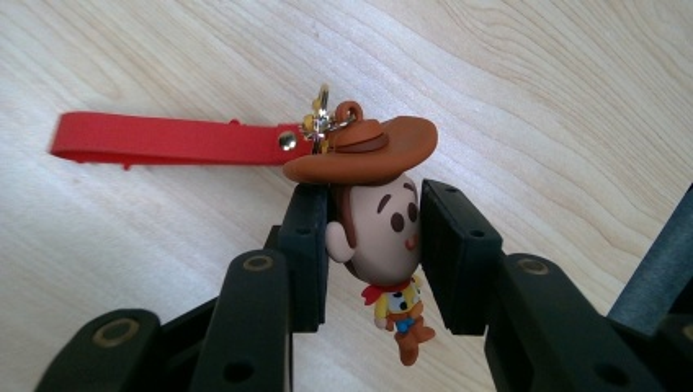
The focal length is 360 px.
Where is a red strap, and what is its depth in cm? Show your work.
Pixel: (164, 139)
Edge pixels: (180, 164), (183, 120)
Size in the image = sqrt((183 - 180)^2 + (164 - 120)^2) = 44 px
Physical size: about 1.9 cm
Depth = focal length * physical size / size in the image = 360 * 1.9 / 44 = 15.5 cm
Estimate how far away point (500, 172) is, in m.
0.19
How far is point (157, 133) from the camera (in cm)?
15.0
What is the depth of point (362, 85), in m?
0.17
